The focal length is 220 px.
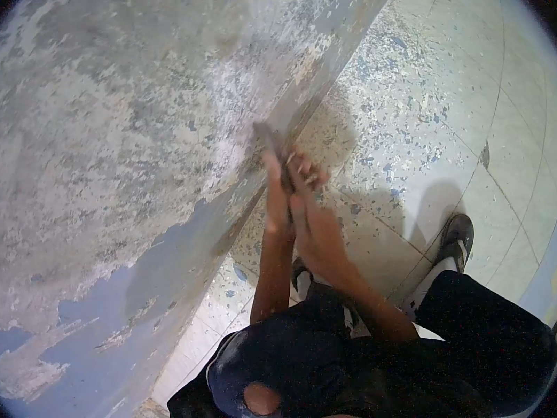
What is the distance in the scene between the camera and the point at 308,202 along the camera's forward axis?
0.914 feet

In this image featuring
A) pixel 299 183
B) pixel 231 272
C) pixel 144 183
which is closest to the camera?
pixel 144 183

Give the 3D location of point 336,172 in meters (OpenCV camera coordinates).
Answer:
(0.131, -0.082, 0.472)

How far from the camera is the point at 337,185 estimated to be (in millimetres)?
475

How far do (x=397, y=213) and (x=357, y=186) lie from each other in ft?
0.397

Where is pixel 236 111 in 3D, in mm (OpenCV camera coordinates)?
(-43, -103, 205)

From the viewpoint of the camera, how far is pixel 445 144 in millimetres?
389

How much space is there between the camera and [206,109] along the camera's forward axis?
161 millimetres

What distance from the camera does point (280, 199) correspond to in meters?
0.282

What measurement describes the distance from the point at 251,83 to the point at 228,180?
0.477 ft

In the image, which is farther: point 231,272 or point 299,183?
point 231,272

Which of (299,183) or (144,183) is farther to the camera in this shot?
(299,183)

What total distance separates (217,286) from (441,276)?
1.994ft

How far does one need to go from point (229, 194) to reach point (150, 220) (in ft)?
0.544

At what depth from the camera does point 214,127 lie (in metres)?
0.190

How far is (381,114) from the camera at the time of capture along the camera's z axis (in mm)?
422

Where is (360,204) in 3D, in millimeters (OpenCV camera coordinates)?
(188, -11, 468)

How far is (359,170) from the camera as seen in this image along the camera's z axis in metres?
0.457

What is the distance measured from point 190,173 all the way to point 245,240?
37.0cm

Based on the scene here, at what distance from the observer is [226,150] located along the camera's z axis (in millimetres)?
242

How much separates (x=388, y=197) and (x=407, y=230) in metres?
0.096

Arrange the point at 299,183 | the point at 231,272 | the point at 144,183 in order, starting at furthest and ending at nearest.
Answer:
the point at 231,272, the point at 299,183, the point at 144,183
